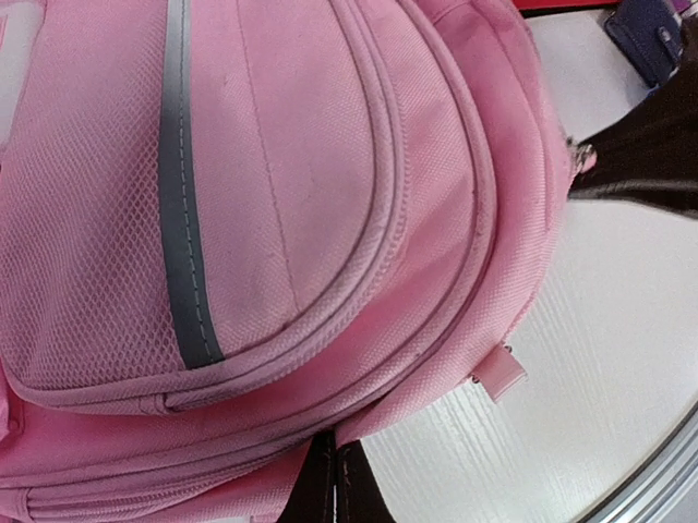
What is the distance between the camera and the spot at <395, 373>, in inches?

About 3.6 in.

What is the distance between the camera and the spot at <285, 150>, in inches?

About 4.2 in.

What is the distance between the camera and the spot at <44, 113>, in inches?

About 4.9 in.

